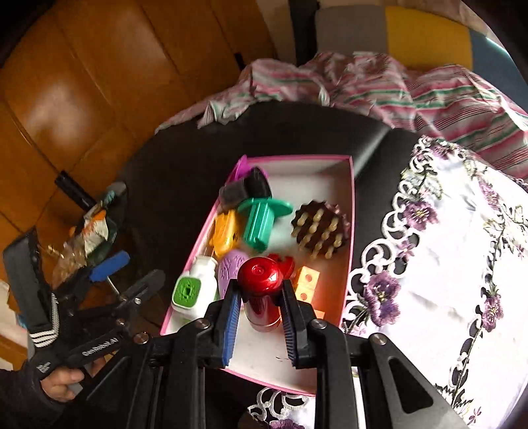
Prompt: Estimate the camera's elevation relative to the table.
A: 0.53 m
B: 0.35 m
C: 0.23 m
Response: C

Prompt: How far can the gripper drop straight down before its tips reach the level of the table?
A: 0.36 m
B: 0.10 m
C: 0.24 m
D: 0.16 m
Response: B

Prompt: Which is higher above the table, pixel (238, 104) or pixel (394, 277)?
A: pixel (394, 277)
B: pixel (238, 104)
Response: B

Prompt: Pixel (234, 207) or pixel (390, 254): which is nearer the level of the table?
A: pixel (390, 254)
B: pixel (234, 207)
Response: A

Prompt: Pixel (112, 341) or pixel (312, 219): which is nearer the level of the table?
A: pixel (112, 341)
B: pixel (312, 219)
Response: B

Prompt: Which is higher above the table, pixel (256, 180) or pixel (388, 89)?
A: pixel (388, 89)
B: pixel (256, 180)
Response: B

